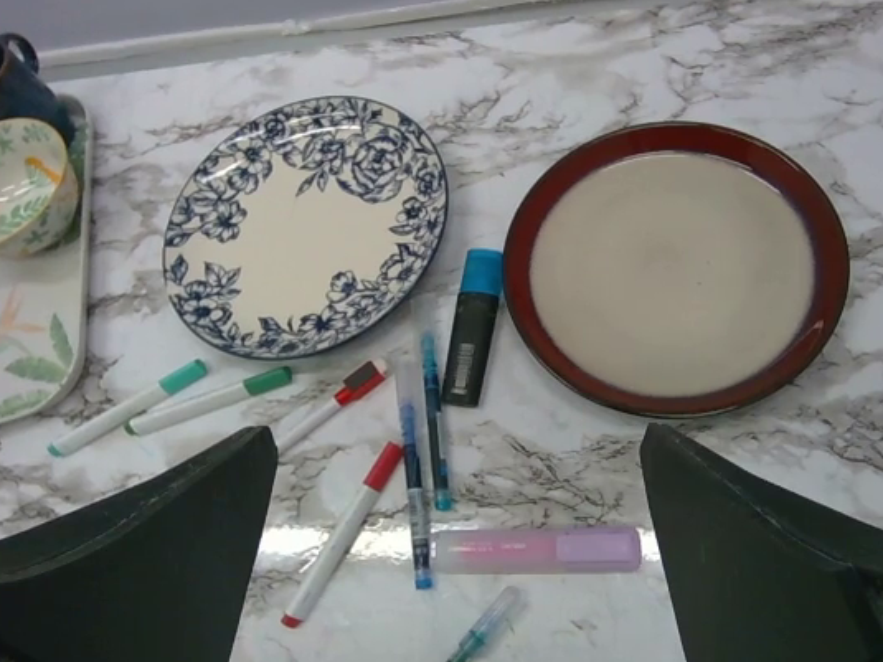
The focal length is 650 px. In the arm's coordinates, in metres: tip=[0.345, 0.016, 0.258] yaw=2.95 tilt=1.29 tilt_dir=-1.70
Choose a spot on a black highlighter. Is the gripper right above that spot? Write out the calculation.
Black highlighter: pixel (482, 274)
Where the gripper would land: (557, 557)
Gap right in the picture ≈ -0.036 m
Gap up in the picture ≈ 0.176 m
Picture right, in the arm's axes = (cos(yaw), sin(yaw)) = (cos(2.95), sin(2.95)) = (-0.982, 0.190)
Picture up, in the arm's axes = (-sin(yaw), cos(yaw)) = (-0.190, -0.982)
Move = gap right × picture right + gap up × picture up = -0.036 × (-0.982, 0.190) + 0.176 × (-0.190, -0.982) = (0.002, -0.180) m
Target = tip + move = (0.345, 0.016) + (0.002, -0.180) = (0.347, -0.164) m
Length of the move = √(0.002² + (-0.180)²) = 0.180 m
Lined up (within 0.02 m)? 0.180 ≥ 0.02, so no
